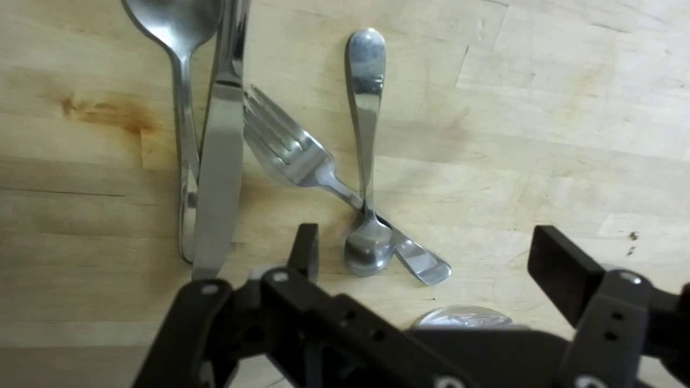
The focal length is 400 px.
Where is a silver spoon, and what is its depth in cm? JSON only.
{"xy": [370, 246], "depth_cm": 26.2}
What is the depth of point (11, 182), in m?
0.205
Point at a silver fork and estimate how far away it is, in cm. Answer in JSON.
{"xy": [283, 146], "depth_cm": 21.4}
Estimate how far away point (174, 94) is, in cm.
19.8
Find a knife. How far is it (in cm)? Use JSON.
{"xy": [221, 150], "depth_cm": 21.0}
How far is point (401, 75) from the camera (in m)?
0.215
